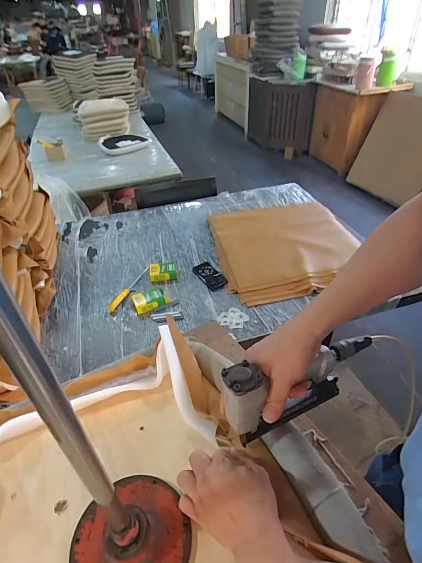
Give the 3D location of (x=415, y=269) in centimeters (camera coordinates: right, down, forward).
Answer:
(25.4, -1.5, 41.9)

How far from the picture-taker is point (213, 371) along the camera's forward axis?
1.963 feet

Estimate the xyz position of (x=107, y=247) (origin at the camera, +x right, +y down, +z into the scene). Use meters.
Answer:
(-0.498, -0.163, 1.617)

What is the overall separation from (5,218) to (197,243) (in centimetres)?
77.6

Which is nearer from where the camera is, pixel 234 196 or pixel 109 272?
pixel 109 272

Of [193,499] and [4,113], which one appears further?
[4,113]

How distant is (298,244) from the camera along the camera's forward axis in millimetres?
1508

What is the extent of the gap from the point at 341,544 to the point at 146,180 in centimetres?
247.0

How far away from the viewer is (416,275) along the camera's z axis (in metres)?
0.42

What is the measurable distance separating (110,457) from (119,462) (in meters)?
0.02

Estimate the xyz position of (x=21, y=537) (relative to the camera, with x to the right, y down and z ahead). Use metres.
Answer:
(-0.246, 0.332, 0.440)

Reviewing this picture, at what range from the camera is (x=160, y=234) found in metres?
1.65

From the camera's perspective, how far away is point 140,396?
59.5 cm

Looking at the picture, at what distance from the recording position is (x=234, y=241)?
5.067 feet

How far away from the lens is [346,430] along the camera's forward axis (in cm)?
135.9

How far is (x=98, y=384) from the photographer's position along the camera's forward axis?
58.7 cm

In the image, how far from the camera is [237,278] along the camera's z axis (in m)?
1.35

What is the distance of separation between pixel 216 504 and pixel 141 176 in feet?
8.21

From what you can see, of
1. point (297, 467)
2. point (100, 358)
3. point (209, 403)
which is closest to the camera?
point (297, 467)

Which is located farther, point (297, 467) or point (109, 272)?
point (109, 272)

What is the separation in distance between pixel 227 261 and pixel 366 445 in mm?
904

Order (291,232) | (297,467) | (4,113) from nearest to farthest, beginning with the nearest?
(297,467) < (4,113) < (291,232)

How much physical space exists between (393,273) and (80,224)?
1.58 metres
